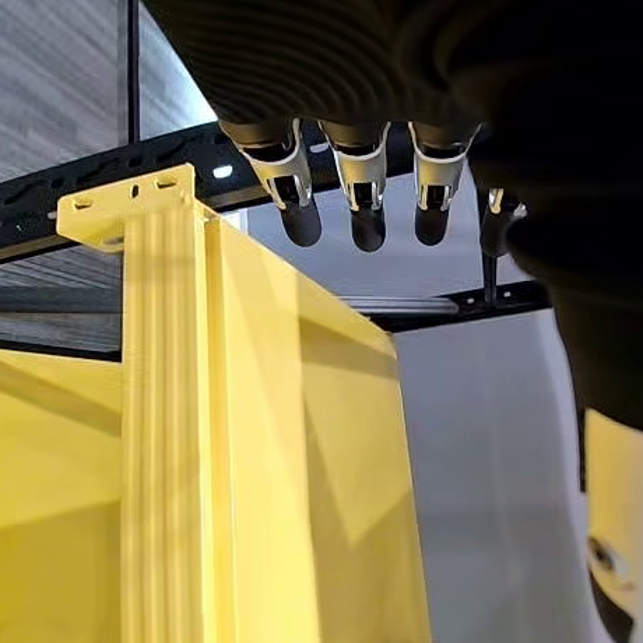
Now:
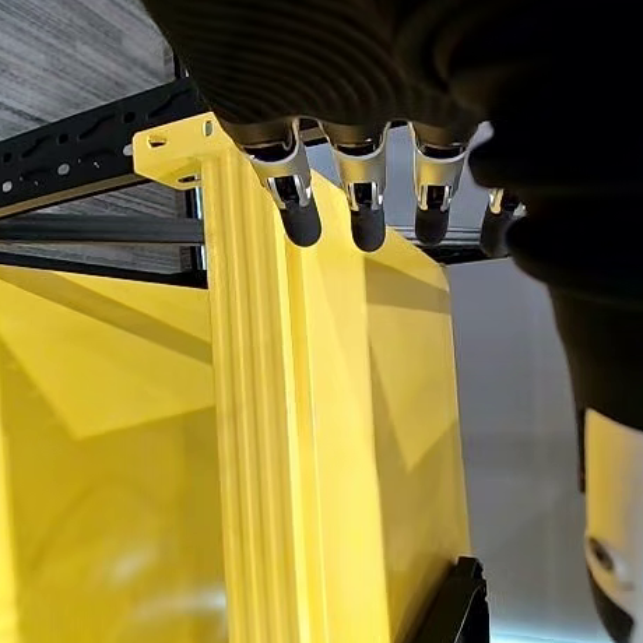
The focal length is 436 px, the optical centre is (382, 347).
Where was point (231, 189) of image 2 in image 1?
[153, 245]
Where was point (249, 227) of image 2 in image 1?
[170, 280]
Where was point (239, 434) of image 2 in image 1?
[147, 498]
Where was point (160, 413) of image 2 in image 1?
[81, 499]
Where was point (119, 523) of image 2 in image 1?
[22, 633]
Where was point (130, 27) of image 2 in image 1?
[85, 121]
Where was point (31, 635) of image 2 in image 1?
out of view
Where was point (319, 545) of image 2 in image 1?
[236, 627]
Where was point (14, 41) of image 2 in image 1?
out of view
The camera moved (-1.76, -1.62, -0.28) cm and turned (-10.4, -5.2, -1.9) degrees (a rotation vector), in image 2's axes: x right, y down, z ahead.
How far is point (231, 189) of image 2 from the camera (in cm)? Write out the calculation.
Same point in image 1: (153, 245)
Lens distortion: small
Corrected for the turn = (153, 245) rotated by (10.4, 5.2, 1.9) degrees = (194, 156)
Parallax in x = 194 − 231 = -37 px
Pixels from centre = 194 − 382 = -188 px
Depth = (focal length × move right − pixels from centre × move ahead) / parallax = (436 × (-1.76) − (-188) × (-0.28)) / (-37) = (-767.36 − 52.64) / (-37) = -820 / (-37) = 22.2 cm
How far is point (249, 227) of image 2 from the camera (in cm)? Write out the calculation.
Same point in image 1: (170, 280)
Lens distortion: small
Corrected for the turn = (170, 280) rotated by (10.4, 5.2, 1.9) degrees = (212, 194)
Parallax in x = 212 − 249 = -37 px
Pixels from centre = 212 − 382 = -170 px
Depth = (focal length × move right − pixels from centre × move ahead) / parallax = (436 × (-1.76) − (-170) × (-0.28)) / (-37) = (-767.36 − 47.6) / (-37) = -814.96 / (-37) = 22.0 cm
